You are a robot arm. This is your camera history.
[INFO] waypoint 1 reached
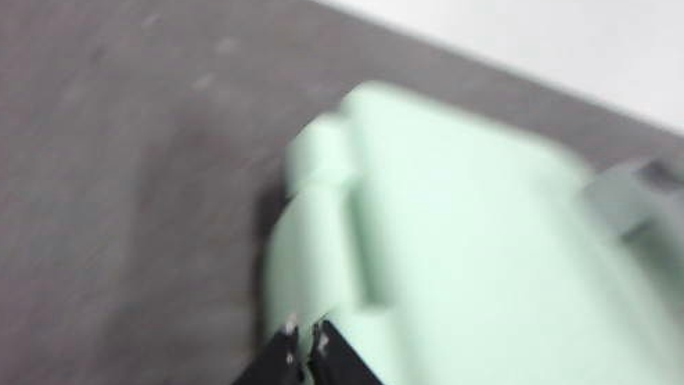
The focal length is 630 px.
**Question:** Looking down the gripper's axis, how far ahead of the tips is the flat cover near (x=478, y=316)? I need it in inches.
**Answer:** 3.9in

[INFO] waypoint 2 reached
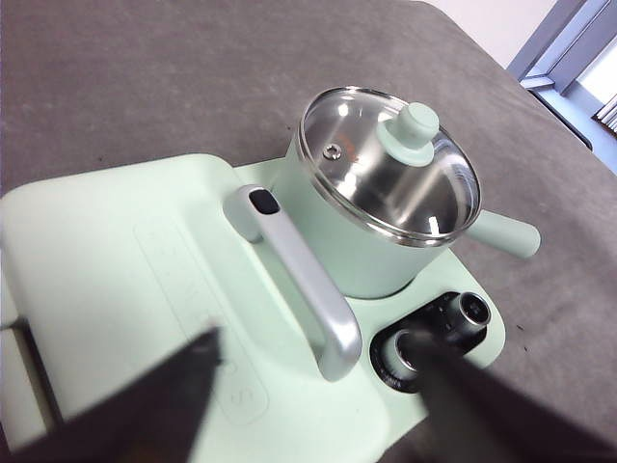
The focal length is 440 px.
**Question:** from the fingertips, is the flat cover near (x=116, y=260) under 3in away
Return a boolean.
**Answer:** false

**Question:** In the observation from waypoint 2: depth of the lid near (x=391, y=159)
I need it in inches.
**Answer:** 12.8in

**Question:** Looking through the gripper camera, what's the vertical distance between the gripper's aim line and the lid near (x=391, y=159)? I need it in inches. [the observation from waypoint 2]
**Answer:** up 0.3in

